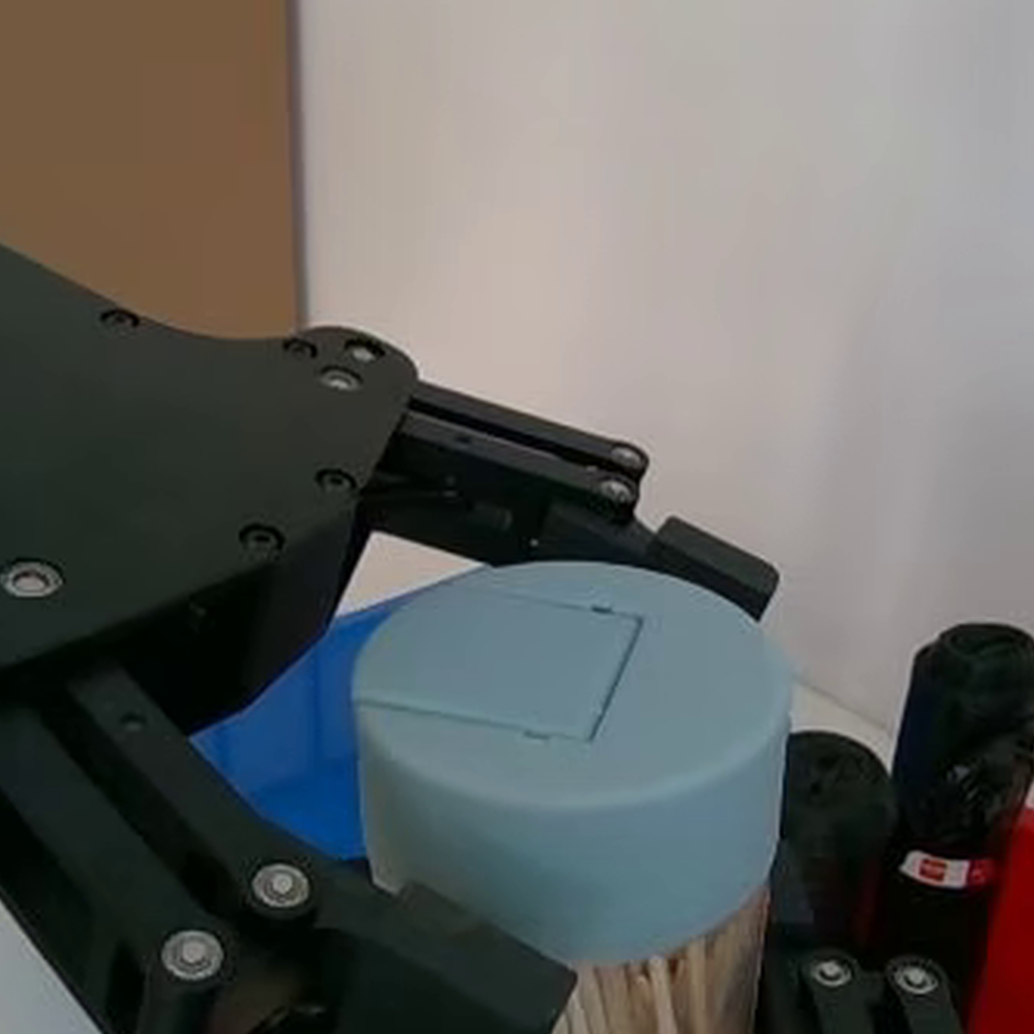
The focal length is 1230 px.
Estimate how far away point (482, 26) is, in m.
0.695
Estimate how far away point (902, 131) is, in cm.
51.6
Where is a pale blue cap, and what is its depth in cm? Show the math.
Location: (572, 728)
Edges: (361, 763), (780, 763)
Size in pixels = 780 − 361 = 419 px
Real size ≈ 4.3 cm
Distance from the camera = focal length × real size ÷ size in pixels = 1230 × 4.3 ÷ 419 = 12.6 cm
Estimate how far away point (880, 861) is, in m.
0.289
